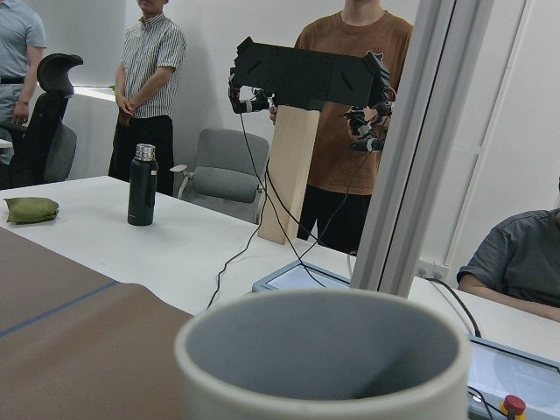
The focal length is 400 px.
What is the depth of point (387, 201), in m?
0.413
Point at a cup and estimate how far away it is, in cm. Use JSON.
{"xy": [294, 354], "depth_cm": 15.9}
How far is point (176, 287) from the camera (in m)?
0.867
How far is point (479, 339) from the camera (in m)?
0.806
